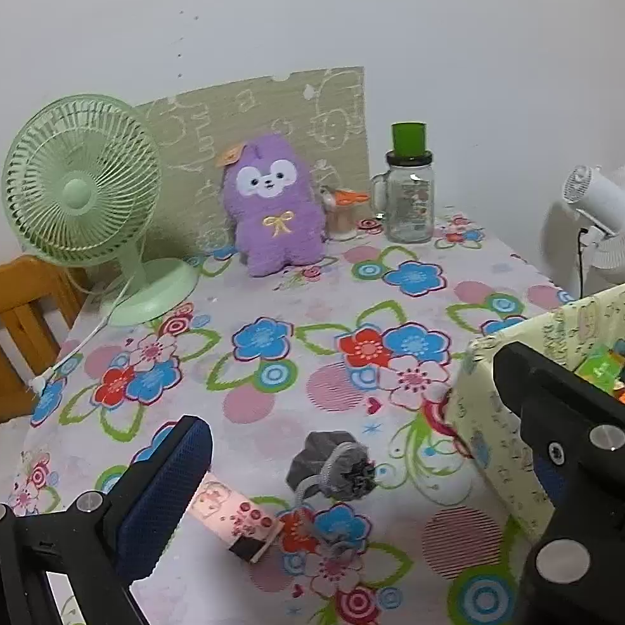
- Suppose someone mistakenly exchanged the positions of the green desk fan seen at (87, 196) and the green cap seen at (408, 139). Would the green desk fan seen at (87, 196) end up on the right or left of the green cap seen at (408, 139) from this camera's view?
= right
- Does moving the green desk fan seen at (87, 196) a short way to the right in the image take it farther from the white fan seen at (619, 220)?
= no
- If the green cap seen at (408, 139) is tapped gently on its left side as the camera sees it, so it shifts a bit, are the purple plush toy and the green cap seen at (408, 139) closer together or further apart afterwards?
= further apart
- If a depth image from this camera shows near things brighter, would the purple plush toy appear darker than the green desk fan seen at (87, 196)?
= yes
